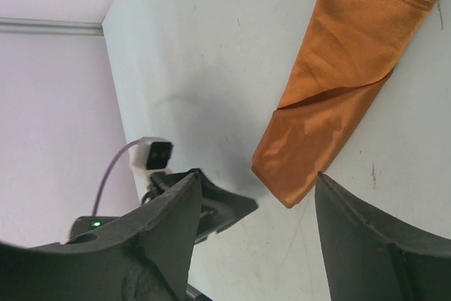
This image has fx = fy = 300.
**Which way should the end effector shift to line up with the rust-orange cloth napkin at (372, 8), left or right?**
Right

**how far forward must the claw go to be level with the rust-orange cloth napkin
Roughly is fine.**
14cm

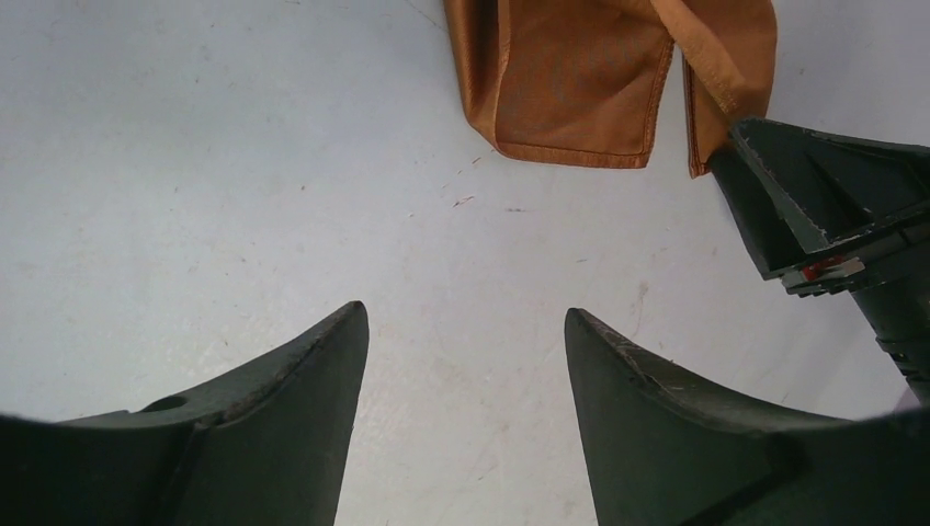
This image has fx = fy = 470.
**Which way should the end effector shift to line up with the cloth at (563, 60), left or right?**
Right

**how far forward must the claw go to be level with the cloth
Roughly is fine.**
14cm

